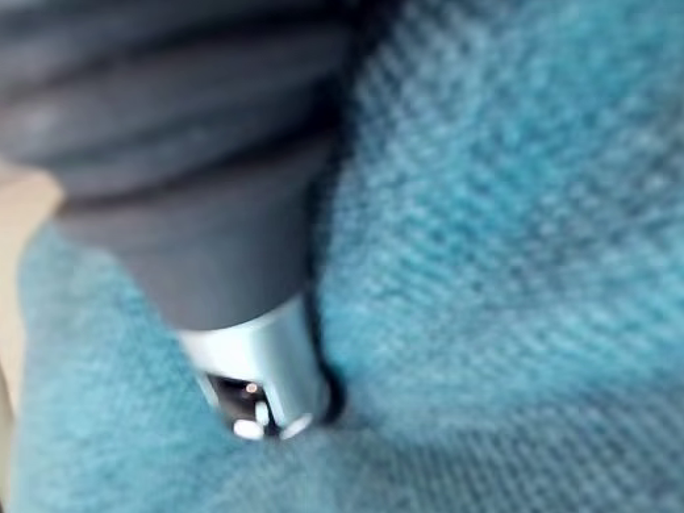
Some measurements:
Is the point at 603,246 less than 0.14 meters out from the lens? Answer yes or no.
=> yes
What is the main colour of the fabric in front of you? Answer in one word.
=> Teal
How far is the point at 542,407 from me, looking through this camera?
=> The point at 542,407 sits 0.069 meters from the camera.
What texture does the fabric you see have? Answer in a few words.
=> Fine woven, ribbed texture
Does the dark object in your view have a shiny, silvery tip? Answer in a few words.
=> Yes, it does
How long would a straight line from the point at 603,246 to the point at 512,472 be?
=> Taking depth into account, the point at 603,246 and the point at 512,472 are 0.042 meters apart.
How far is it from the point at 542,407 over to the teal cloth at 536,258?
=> The straight-line distance between the point at 542,407 and the teal cloth at 536,258 is 0.026 meters.
